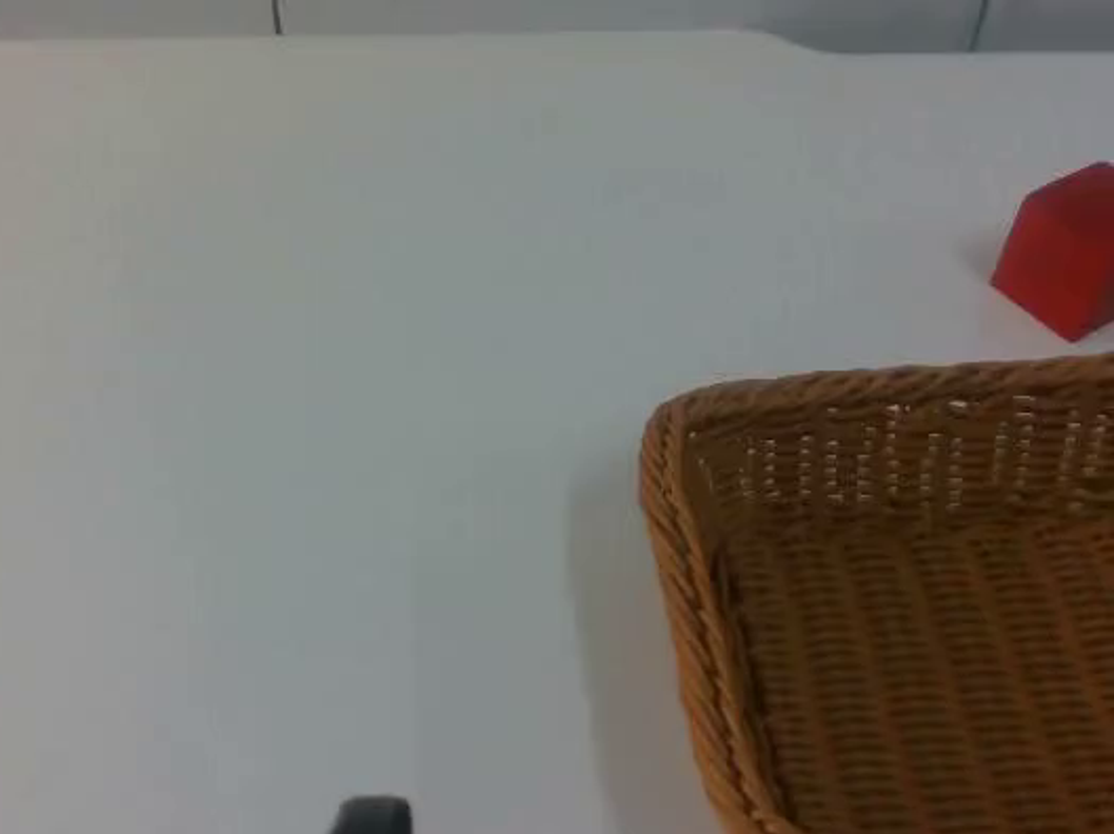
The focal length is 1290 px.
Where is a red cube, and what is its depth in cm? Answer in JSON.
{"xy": [1062, 249], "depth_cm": 55.3}
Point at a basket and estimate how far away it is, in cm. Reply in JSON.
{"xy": [693, 630], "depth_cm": 39.9}
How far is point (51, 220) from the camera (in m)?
0.636
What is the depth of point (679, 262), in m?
0.609
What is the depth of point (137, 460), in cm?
53.2
